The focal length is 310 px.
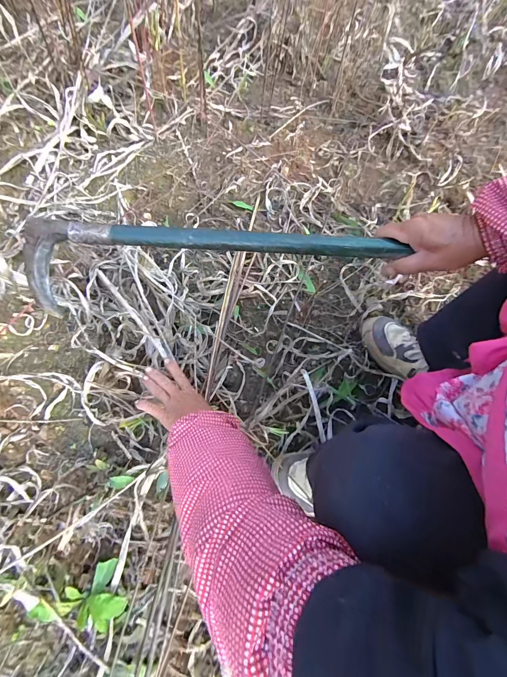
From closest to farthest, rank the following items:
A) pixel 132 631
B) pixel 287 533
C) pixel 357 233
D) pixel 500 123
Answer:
pixel 287 533, pixel 132 631, pixel 357 233, pixel 500 123

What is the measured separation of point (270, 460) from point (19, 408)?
50.7cm

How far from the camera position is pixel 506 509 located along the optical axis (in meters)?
0.204

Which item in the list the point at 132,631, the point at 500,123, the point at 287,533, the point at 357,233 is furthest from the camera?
the point at 500,123

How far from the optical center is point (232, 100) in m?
0.823

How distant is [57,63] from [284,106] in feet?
2.032

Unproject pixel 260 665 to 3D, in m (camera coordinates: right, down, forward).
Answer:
(0.002, 0.189, 0.204)

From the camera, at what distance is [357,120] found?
0.824 metres

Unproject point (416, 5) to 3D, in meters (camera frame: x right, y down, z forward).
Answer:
(0.531, -1.095, 0.930)

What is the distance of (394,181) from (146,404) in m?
0.786

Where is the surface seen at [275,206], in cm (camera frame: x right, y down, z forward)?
(5.4, -34.0, 75.6)

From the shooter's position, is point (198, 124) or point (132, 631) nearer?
point (132, 631)

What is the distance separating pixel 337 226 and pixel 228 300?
327 mm

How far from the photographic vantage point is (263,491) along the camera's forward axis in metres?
0.313

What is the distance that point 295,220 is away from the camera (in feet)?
2.404

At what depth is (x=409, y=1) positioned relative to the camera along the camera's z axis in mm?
923

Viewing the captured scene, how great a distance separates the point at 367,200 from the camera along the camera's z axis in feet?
2.509

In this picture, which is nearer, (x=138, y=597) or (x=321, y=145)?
(x=138, y=597)

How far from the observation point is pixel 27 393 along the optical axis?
619 mm

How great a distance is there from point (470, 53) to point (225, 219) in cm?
89.7

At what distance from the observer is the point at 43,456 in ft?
1.943

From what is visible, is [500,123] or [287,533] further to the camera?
[500,123]

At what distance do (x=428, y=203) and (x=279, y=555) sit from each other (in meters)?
0.792
